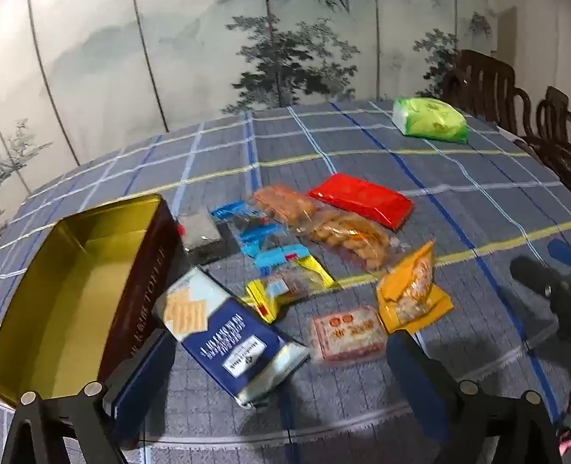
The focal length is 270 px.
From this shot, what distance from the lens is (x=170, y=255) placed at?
0.25m

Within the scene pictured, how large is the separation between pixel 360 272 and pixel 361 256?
0.01 metres

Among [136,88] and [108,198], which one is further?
[136,88]

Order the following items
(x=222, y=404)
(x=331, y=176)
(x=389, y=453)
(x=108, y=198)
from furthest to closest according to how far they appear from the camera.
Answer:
1. (x=108, y=198)
2. (x=331, y=176)
3. (x=222, y=404)
4. (x=389, y=453)

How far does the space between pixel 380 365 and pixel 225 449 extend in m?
0.12

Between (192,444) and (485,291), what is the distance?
0.26 m

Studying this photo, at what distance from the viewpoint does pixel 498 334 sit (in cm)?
15.3

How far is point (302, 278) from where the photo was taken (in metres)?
0.19

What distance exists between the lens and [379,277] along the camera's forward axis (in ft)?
0.69

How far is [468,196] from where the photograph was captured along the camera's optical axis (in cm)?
28.7

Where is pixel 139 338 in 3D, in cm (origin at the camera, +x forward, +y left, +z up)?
(16.7, 11.0, -7.8)

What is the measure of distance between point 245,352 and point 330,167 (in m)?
0.27

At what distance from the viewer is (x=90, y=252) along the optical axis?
27.1cm

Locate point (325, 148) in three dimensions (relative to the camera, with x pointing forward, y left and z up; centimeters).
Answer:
(39.6, -6.2, 13.0)

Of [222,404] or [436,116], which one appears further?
[436,116]

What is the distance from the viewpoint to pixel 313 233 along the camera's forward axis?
239mm

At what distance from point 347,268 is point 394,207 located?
3.53 inches

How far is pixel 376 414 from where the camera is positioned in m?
0.13

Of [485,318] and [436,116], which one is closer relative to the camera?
[485,318]

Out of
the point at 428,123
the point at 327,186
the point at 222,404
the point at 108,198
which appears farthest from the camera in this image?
the point at 428,123

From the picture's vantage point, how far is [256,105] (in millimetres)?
1024

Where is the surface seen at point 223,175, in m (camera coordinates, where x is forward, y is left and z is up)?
(0.362, 0.086, 0.081)

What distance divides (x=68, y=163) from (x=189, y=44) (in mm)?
796
